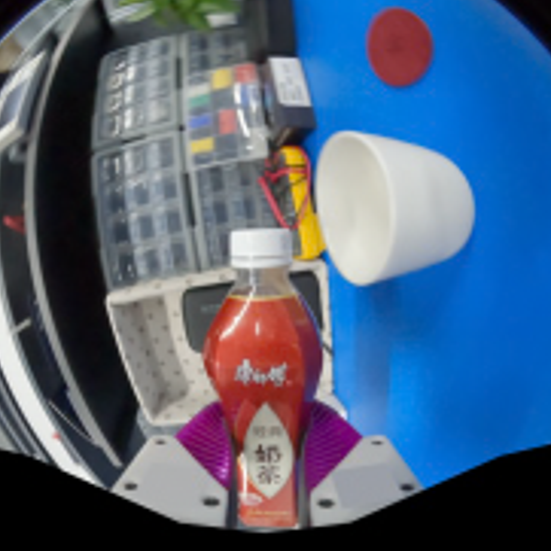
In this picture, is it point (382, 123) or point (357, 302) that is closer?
point (382, 123)

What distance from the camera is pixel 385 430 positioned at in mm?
277

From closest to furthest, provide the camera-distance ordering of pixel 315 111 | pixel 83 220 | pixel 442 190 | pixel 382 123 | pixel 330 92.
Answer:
pixel 442 190, pixel 382 123, pixel 330 92, pixel 315 111, pixel 83 220

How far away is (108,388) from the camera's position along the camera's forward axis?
1.409ft

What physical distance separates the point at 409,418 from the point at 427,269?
0.161 meters

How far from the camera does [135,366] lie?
387 millimetres

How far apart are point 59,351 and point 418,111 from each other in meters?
0.529

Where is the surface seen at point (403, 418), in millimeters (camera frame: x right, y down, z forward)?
(144, 156, 238)

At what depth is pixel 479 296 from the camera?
13.9 cm

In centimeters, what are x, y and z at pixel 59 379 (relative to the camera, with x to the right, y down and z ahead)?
(-57.0, 26.4, 48.0)

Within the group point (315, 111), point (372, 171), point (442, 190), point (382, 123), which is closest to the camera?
point (442, 190)

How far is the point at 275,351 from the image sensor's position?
3.55 inches

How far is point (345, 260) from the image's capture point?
0.170m

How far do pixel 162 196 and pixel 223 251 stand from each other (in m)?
0.151

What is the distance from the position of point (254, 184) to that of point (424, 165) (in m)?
0.385

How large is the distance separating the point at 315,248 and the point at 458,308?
0.250 meters

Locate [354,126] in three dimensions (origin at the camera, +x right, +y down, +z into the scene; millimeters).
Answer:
(88, -165, 250)

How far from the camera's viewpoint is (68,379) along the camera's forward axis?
0.995ft

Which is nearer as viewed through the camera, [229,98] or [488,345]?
[488,345]

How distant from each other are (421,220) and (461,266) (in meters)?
0.079

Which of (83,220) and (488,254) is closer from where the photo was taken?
(488,254)

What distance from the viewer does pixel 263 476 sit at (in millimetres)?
95

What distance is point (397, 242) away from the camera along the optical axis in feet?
0.359
